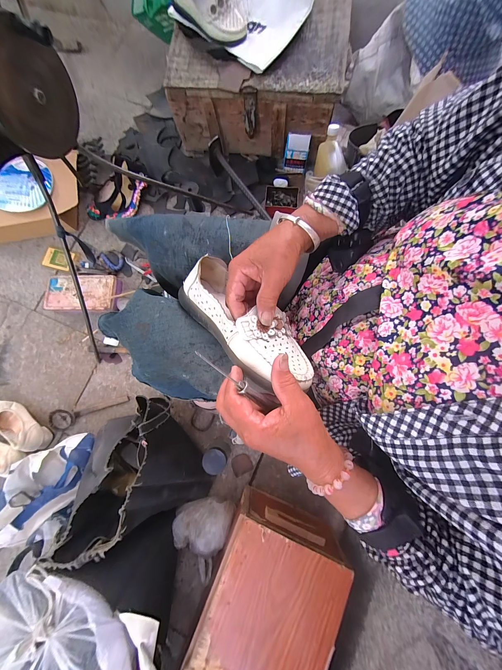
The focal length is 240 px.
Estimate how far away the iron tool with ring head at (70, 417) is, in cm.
74.4
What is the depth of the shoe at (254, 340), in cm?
30.9
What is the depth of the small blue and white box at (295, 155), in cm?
70.9
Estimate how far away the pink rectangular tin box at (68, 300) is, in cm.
80.6
